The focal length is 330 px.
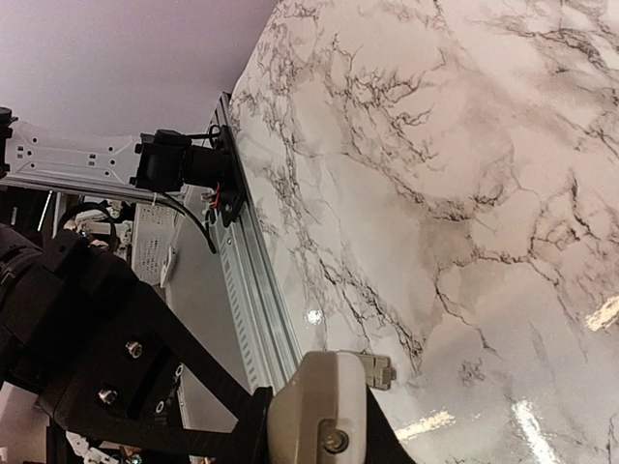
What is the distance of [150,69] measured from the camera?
0.539 metres

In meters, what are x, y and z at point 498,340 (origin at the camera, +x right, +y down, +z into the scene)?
(0.101, 0.057, 0.144)

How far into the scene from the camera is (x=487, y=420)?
0.451 ft

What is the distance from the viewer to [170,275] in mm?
836

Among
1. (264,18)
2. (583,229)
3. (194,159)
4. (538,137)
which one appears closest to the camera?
(583,229)

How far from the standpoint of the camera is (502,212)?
0.152 metres

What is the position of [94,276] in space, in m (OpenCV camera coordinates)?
(-0.074, 0.017, 0.102)

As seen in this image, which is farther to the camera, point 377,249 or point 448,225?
point 377,249

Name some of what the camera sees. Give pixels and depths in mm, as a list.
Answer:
- remote [319, 407]: 59 mm

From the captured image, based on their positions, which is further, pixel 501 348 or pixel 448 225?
pixel 448 225

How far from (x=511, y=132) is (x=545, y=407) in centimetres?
14.1

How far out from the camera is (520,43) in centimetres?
14.1

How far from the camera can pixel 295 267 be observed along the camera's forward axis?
317 mm

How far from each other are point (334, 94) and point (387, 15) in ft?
0.295

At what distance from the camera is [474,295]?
0.529 ft

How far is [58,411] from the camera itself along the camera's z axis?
8.0 centimetres

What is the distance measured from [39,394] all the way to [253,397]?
0.083m

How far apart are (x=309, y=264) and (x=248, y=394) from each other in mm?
194
